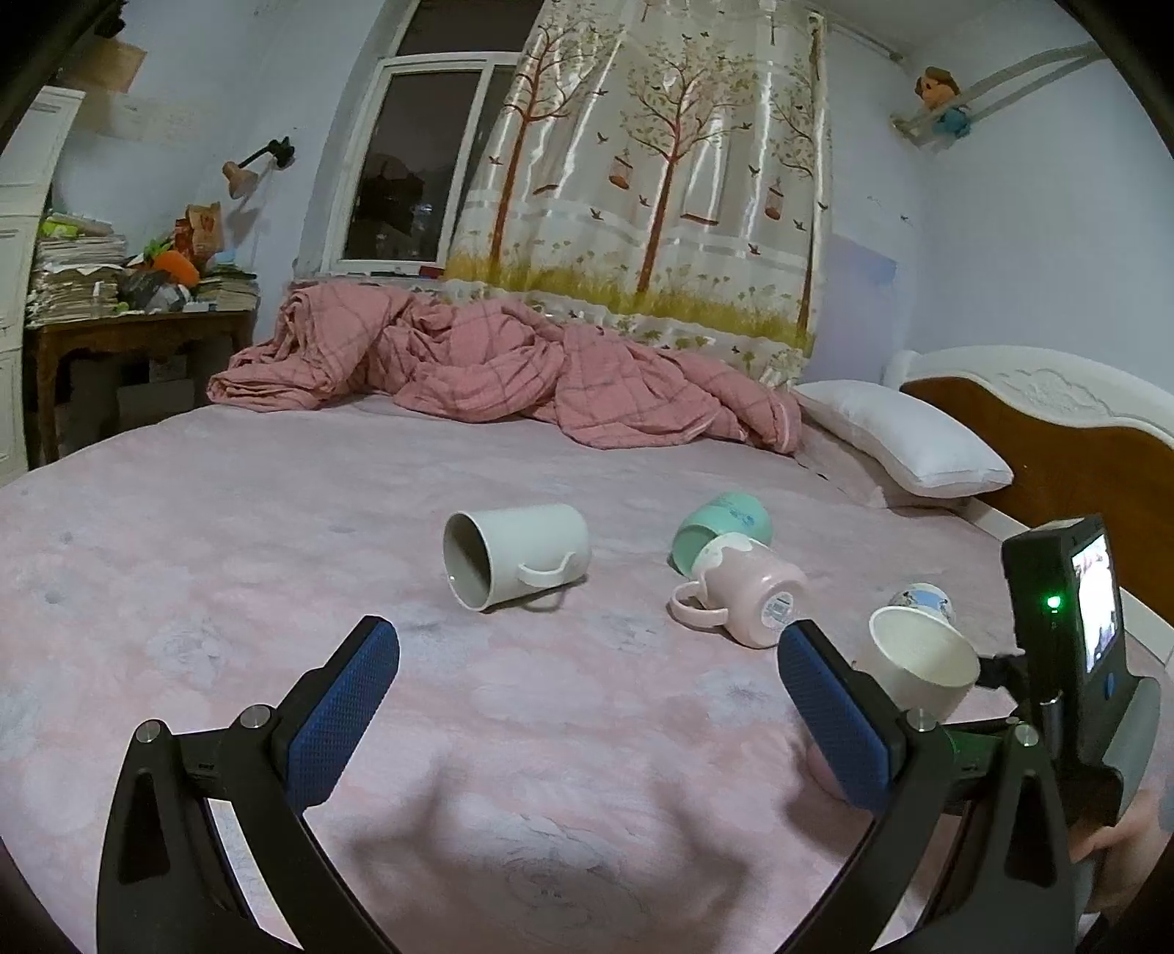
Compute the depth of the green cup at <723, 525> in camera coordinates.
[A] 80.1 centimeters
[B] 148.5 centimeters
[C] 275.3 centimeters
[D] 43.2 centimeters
D
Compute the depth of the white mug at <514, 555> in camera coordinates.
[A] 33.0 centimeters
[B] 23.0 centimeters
A
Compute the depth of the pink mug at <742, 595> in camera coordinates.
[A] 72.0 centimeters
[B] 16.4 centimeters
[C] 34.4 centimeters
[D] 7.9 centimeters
C
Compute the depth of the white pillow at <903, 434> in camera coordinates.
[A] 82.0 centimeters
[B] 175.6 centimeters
A
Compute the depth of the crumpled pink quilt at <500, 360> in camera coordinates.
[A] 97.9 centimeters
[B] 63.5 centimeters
A
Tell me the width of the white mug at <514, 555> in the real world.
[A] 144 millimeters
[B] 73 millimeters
B
